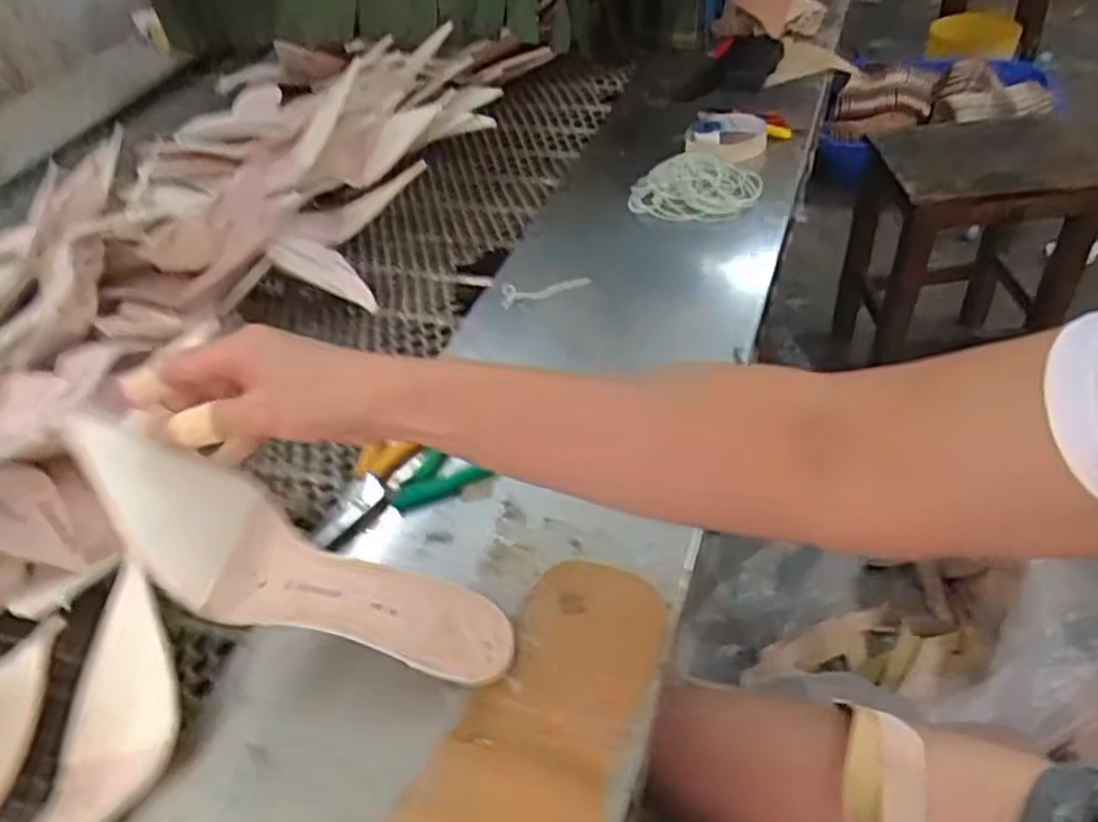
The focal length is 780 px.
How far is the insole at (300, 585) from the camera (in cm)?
40.9
